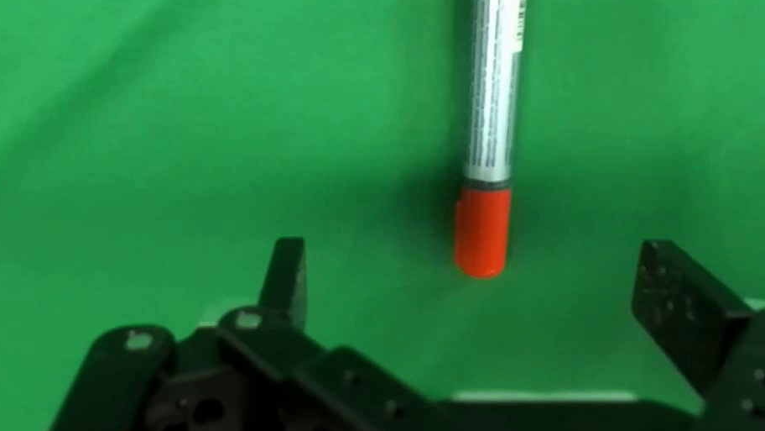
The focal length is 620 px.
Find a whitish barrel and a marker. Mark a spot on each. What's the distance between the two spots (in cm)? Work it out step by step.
Whitish barrel: at (497, 10), depth ≈ 20.0 cm
Marker: at (492, 60), depth ≈ 20.5 cm
Offset across the image ≈ 1.5 cm
Depth offset = 20.5 - 20.0 = 0.5 cm
Distance = √(offset across the image² + depth offset²) = √(1.5² + 0.5²) = 1.6 cm
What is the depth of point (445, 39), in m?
0.217
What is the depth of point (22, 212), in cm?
24.4
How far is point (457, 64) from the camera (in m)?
0.219
